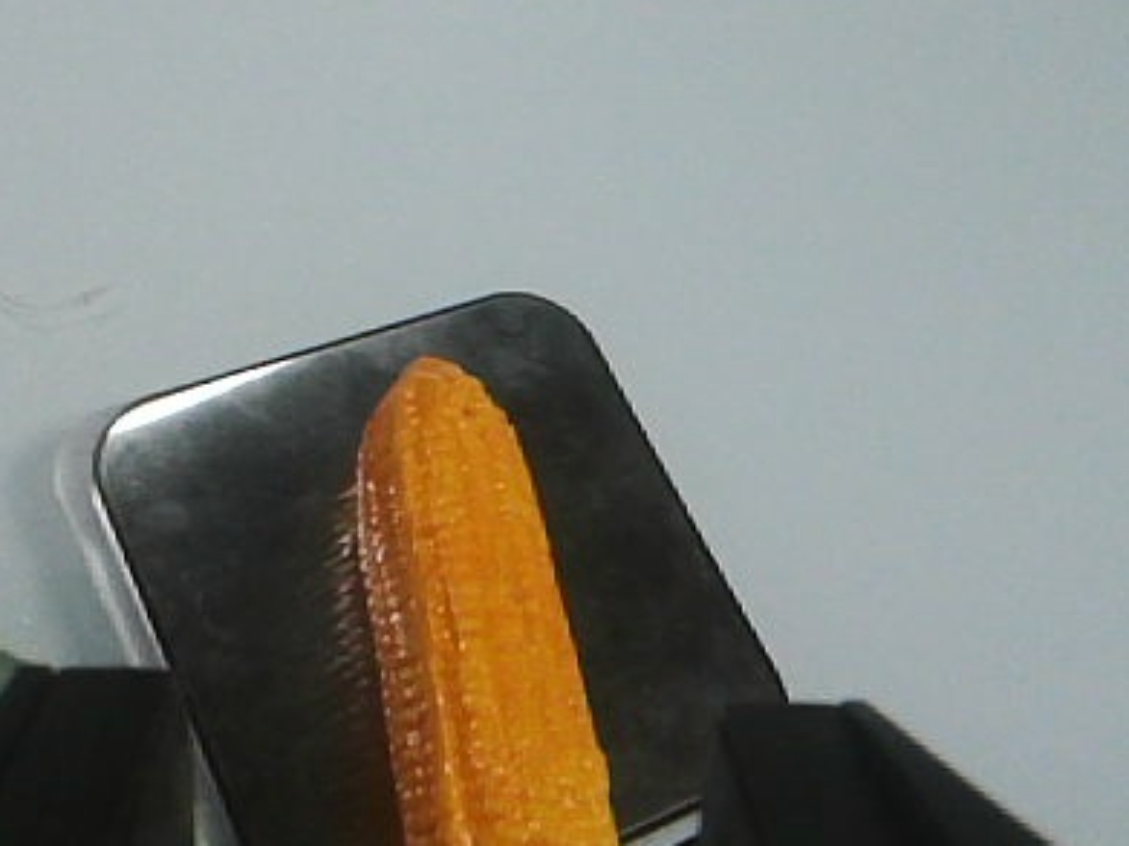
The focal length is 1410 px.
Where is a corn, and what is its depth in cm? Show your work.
Location: (495, 752)
Opposite edges: (382, 678), (573, 646)
Apparent size = √((573 − 382)² + (678 − 646)²) = 194 px
Actual size ≈ 4.1 cm
Distance = focal length × actual size ÷ apparent size = 1410 × 4.1 ÷ 194 = 29.8 cm
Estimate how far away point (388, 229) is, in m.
0.421
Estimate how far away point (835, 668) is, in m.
0.390
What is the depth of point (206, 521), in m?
0.326
